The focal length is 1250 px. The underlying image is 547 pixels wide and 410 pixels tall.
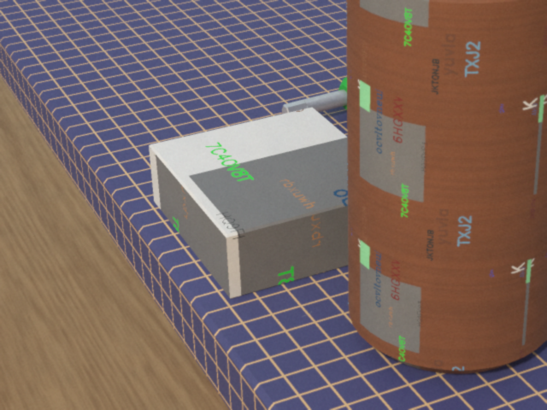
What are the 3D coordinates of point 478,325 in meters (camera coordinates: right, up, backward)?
(0.065, -0.039, -0.401)

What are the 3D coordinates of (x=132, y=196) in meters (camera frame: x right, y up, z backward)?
(-0.059, 0.003, -0.531)

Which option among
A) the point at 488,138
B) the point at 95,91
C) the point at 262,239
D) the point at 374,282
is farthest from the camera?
the point at 95,91

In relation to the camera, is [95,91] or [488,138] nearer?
[488,138]

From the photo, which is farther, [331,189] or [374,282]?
[331,189]

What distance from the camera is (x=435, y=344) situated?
406 mm

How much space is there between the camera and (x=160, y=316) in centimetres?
170.8

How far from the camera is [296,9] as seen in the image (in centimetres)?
71.4

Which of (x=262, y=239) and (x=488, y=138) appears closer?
(x=488, y=138)

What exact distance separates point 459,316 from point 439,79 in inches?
3.23

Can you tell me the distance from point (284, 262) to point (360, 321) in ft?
0.16

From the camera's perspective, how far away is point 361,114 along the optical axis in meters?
0.39

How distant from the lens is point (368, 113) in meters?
0.38

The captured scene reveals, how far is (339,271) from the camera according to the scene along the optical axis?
0.47 m

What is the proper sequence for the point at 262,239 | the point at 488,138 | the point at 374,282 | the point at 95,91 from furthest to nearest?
the point at 95,91 → the point at 262,239 → the point at 374,282 → the point at 488,138

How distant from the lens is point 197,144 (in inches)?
20.06

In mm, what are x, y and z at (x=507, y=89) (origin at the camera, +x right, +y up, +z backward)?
(67, 33, -360)

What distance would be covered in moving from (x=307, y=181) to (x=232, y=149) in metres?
0.04

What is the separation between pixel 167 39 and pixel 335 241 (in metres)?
0.25

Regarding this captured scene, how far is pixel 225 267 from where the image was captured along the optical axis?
1.497ft

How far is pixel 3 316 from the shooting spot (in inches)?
67.76

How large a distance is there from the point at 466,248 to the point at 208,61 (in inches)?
11.67

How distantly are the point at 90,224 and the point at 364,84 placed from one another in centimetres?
158.4
